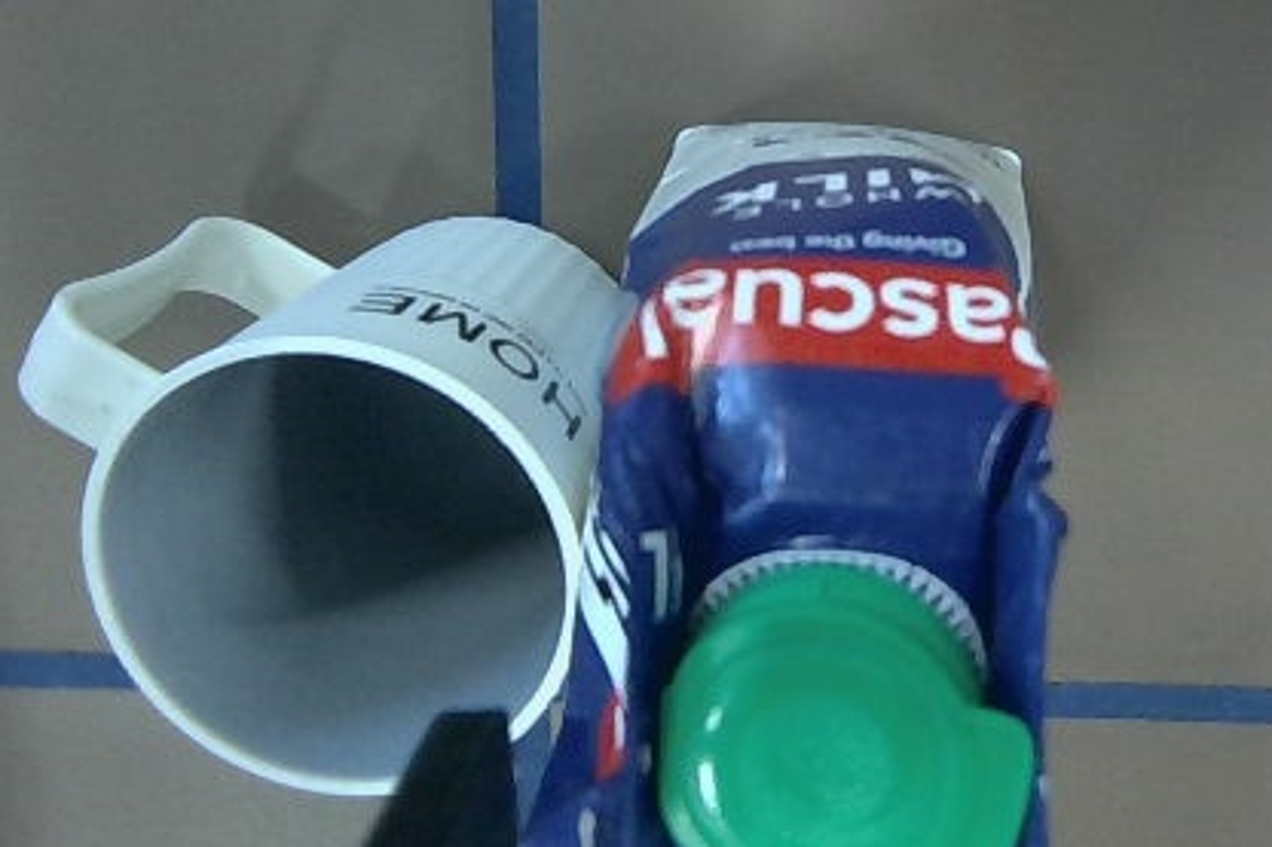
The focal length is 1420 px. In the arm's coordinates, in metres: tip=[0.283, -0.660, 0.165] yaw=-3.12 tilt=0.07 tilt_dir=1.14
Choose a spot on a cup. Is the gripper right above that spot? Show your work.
Cup: at (331, 533)
Spot straight below the gripper: (936, 732)
Error right in the picture ≈ -0.120 m
Error up in the picture ≈ -0.026 m, after correcting for the viewing angle (in raw pixels, the point is above the landing spot)
Picture right, in the arm's axes = (cos(yaw), sin(yaw)) = (cos(-3.12), sin(-3.12)) = (-1.000, -0.022)
Picture up, in the arm's axes = (-sin(yaw), cos(yaw)) = (0.022, -1.000)
Move = error right × picture right + error up × picture up = -0.120 × (-1.000, -0.022) + (-0.026) × (0.022, -1.000) = (0.119, 0.029) m
New position = tip + move = (0.283, -0.660) + (0.119, 0.029) = (0.402, -0.631) m
Distance to move = √(0.119² + 0.029²) = 0.122 m
Lined up (within 0.02 m)? 0.122 ≥ 0.02, so no
